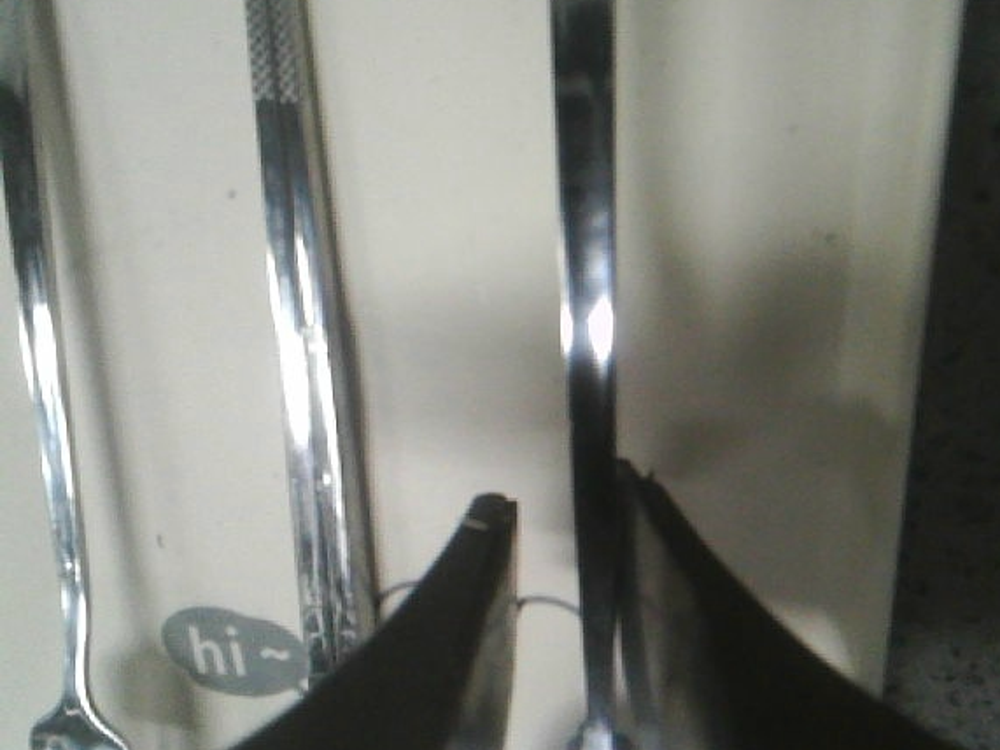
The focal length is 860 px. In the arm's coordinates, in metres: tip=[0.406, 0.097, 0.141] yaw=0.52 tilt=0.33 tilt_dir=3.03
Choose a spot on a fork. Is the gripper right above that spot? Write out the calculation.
Fork: pixel (72, 731)
Going straight down, the gripper lands at: (604, 507)
Gap right in the picture: about -0.099 m
Gap up in the picture: about -0.047 m
Picture right, in the arm's axes = (cos(yaw), sin(yaw)) = (cos(0.52), sin(0.52)) = (0.868, 0.497)
Picture up, in the arm's axes = (-sin(yaw), cos(yaw)) = (-0.497, 0.868)
Move = gap right * picture right + gap up * picture up = -0.099 * (0.868, 0.497) + (-0.047) * (-0.497, 0.868) = (-0.063, -0.090) m
Target = tip + move = (0.406, 0.097) + (-0.063, -0.090) = (0.343, 0.007) m
Length of the move = sqrt((-0.063)^2 + (-0.090)^2) = 0.110 m
Lined up (within 0.02 m)? 0.110 >= 0.02, so no
